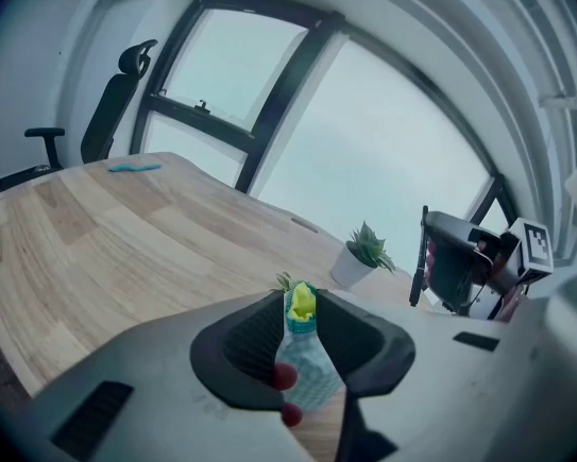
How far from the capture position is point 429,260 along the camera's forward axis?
0.590 ft

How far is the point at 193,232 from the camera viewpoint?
12.87 inches

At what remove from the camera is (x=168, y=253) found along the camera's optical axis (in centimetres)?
25.5

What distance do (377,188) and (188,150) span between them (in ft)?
3.967

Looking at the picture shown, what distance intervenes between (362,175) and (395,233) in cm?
49.2

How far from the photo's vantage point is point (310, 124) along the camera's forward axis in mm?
758

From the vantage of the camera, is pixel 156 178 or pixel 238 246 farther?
pixel 156 178

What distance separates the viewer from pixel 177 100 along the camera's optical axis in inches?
28.44

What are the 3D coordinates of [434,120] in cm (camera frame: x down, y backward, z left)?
(-66.1, -61.6, -89.0)

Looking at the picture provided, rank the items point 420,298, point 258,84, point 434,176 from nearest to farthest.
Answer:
point 420,298, point 258,84, point 434,176

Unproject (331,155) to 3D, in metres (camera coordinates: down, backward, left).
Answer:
(-0.426, -0.822, -0.239)

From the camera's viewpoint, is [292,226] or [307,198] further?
[307,198]

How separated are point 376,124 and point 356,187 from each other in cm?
38.7

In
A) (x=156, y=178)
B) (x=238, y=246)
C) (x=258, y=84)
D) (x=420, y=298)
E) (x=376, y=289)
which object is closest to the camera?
(x=238, y=246)

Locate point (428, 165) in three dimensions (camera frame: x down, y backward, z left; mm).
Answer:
(-403, -751, -891)

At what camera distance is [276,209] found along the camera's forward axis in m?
0.627

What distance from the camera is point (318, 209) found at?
982 mm

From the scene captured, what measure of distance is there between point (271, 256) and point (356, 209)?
2.491ft

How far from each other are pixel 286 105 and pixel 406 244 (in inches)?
47.87

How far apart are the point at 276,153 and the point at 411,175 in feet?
2.790

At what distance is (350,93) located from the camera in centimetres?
64.7

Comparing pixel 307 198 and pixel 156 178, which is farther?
pixel 307 198

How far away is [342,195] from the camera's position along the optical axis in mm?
922
